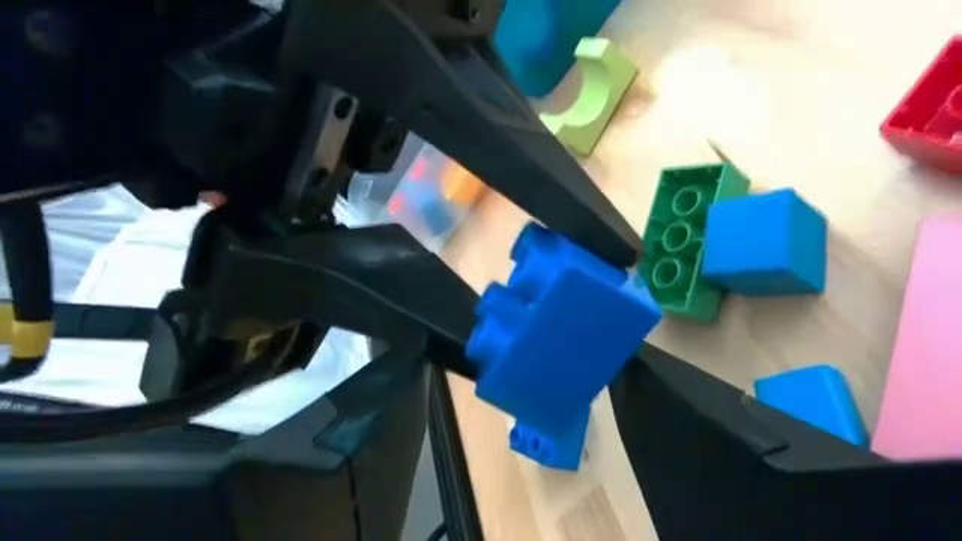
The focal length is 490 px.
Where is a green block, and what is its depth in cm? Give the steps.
Position in the image: (693, 187)
Edge pixels: (671, 313), (707, 165)
Size in the image = √((707 − 671)² + (313 − 165)²) = 152 px
Physical size ≈ 6.4 cm
Distance from the camera = focal length × physical size ÷ size in the image = 490 × 6.4 ÷ 152 = 20.6 cm
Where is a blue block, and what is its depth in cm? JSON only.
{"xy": [767, 230], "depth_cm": 16.5}
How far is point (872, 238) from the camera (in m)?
0.163
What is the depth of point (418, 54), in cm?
9.2
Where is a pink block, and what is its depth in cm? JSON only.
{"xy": [920, 414], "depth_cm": 13.0}
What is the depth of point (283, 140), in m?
0.121
